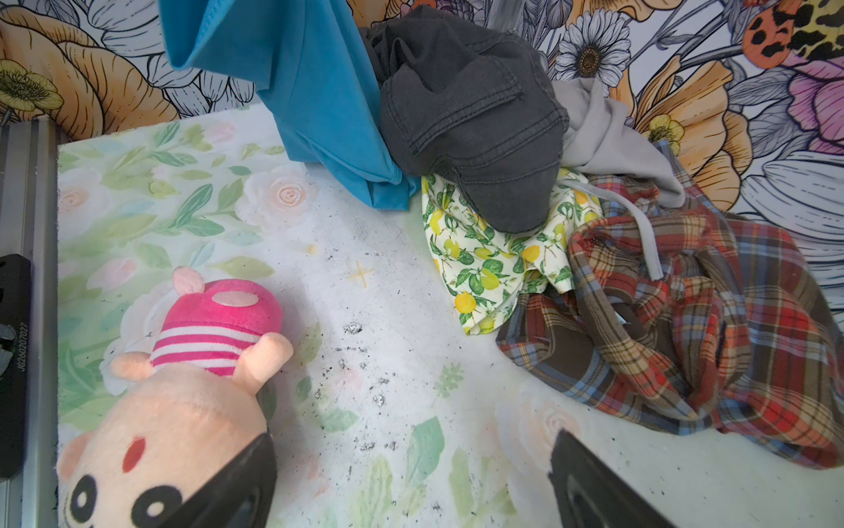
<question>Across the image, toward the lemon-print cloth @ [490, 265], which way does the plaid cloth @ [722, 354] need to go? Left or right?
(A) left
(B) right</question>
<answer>(A)</answer>
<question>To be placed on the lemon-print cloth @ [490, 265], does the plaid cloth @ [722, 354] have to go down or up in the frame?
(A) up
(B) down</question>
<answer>(A)</answer>
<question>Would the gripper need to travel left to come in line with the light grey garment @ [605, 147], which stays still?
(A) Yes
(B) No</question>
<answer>(B)</answer>
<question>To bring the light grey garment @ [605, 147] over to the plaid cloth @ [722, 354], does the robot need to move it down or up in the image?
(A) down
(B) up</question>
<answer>(A)</answer>
